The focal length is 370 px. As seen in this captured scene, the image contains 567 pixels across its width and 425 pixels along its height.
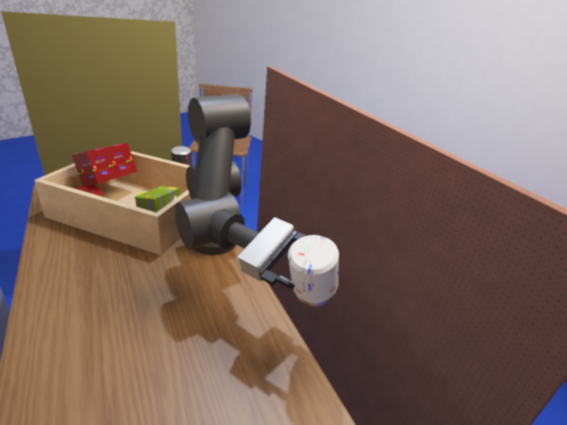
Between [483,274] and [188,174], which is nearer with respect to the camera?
[483,274]

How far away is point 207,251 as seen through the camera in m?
0.985

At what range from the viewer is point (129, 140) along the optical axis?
1.612 metres

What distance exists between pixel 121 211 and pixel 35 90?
799 mm

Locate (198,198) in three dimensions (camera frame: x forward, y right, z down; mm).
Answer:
(767, -177, -29)

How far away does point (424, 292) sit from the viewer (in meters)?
0.826

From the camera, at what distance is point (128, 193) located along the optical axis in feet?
4.056

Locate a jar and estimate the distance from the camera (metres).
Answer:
(314, 269), 0.604 metres

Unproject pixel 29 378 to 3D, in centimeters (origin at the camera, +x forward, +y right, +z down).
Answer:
(65.4, -44.9, 29.4)

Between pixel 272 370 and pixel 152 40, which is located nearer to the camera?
pixel 272 370

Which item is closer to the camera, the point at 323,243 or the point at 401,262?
the point at 323,243

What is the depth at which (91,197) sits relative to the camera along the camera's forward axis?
0.970 m

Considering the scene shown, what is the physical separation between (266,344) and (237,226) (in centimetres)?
25.2

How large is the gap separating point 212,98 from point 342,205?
48.1 centimetres

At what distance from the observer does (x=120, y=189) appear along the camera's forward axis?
125.1 cm

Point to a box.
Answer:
[104,164]

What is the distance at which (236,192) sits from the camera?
95.2 cm

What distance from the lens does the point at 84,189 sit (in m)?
1.094

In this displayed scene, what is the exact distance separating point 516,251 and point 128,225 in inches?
34.27
